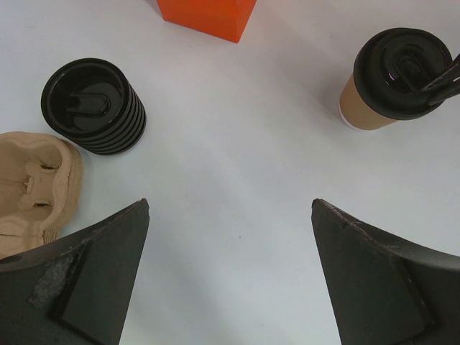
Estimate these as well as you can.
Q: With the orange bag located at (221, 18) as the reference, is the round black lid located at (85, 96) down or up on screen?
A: Down
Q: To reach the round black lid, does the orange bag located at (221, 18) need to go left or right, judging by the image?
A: Left
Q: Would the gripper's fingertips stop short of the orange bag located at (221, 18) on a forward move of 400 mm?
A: No
